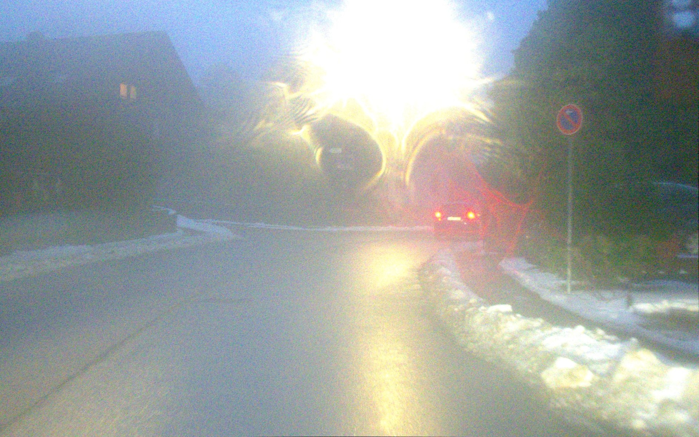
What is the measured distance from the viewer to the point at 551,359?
10.6m

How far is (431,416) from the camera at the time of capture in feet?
28.5

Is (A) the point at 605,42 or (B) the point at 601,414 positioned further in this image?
(A) the point at 605,42

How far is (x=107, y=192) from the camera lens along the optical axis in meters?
31.3

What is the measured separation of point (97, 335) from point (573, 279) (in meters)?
9.09

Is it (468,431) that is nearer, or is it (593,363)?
(468,431)

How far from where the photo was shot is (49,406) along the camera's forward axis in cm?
911

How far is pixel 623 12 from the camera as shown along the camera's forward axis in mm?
27272

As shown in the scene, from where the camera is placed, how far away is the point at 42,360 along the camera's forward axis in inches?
445

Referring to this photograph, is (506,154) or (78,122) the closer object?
(506,154)

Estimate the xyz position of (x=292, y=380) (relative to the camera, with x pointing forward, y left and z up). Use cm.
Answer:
(1025, 45, -136)

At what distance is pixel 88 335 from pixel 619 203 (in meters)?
8.03

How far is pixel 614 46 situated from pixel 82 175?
42.7 ft

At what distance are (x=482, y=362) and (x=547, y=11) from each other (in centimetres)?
1778

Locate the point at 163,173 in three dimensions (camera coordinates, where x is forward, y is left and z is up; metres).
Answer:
(35.34, 5.20, 1.14)

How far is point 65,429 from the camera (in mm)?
8061

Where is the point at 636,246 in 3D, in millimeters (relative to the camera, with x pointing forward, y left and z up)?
(17660, -4102, -451)

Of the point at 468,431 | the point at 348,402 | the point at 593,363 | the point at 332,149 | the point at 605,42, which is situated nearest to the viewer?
the point at 468,431

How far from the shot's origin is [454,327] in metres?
14.6

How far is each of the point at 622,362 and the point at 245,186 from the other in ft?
150

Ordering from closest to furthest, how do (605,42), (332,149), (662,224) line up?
1. (662,224)
2. (605,42)
3. (332,149)

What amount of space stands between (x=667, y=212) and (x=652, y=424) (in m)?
10.0

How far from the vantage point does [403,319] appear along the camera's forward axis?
15.5m
